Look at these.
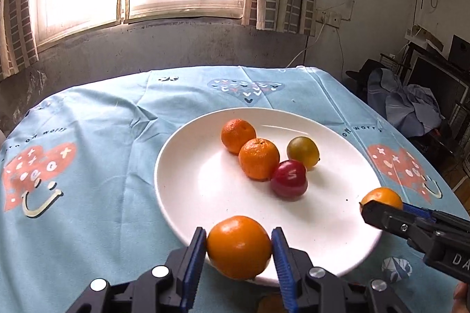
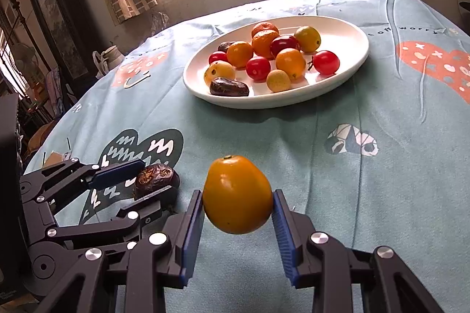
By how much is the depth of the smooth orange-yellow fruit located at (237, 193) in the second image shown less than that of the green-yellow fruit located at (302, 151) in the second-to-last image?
13.7 centimetres

